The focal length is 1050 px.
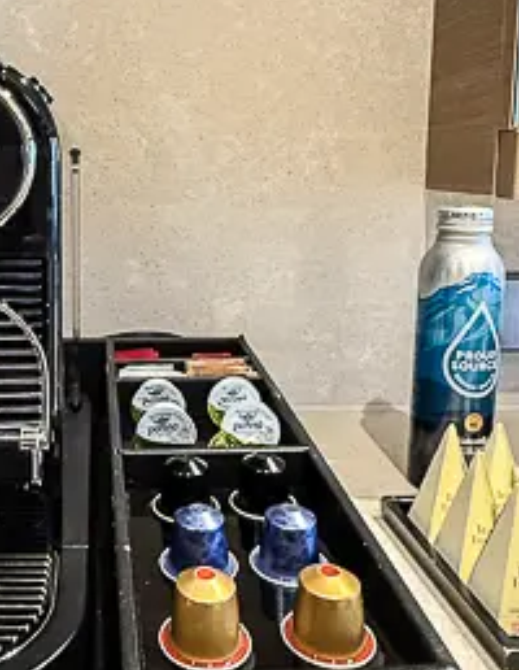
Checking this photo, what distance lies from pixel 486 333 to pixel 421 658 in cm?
46

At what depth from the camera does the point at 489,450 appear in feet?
2.47

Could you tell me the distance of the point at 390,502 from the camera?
84 cm

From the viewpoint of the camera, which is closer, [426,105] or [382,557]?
[382,557]

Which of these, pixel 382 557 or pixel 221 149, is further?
pixel 221 149

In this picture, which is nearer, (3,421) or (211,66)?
(3,421)

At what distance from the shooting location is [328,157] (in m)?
1.13

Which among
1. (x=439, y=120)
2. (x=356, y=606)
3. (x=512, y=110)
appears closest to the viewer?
(x=356, y=606)

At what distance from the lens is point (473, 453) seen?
885 millimetres

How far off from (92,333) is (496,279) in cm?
43

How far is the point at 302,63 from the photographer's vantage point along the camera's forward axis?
1108 millimetres

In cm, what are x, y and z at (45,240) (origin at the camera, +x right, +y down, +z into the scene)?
(-14, -6, 66)

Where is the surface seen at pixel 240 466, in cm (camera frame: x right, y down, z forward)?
(-1, 9, 73)

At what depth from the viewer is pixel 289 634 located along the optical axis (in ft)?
1.69

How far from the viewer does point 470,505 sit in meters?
0.71

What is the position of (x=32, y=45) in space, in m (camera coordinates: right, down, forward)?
(-0.23, -0.29, 1.07)

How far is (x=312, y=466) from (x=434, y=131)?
50 cm

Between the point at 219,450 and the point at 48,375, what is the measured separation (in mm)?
146

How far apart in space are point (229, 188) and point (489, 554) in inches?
22.2

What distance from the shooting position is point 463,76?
999 mm

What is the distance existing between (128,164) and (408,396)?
0.40 metres

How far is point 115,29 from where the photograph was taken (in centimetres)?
108

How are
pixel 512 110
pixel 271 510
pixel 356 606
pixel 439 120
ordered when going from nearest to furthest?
pixel 356 606
pixel 271 510
pixel 512 110
pixel 439 120
